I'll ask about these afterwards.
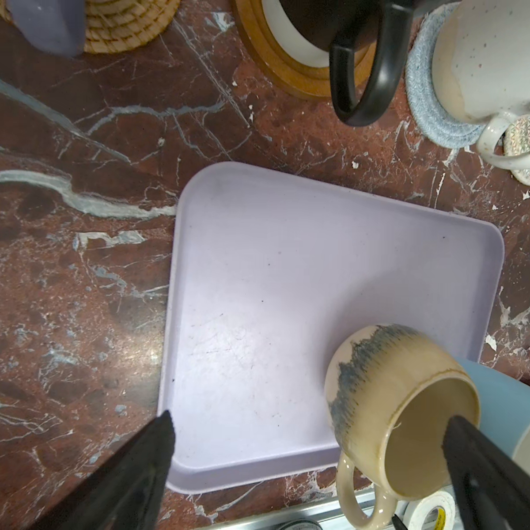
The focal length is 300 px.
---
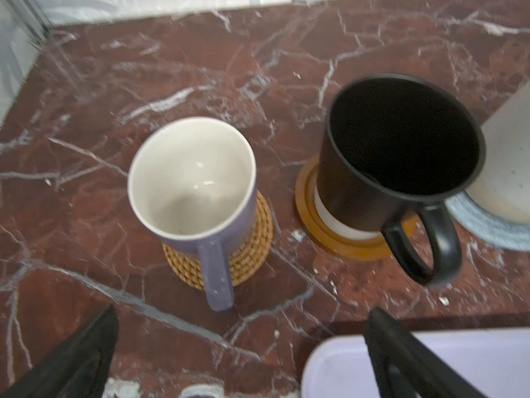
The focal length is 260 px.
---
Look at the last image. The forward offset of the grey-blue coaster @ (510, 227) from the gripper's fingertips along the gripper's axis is 119 mm.
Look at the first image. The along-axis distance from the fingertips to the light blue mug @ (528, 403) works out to 90 mm.
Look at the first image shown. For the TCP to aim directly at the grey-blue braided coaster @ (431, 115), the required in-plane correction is 107 mm right and 80 mm up.
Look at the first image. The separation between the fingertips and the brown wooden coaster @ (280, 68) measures 194 mm.
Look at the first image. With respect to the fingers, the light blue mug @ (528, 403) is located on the right.
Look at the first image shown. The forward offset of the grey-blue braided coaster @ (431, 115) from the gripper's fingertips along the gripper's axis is 213 mm.
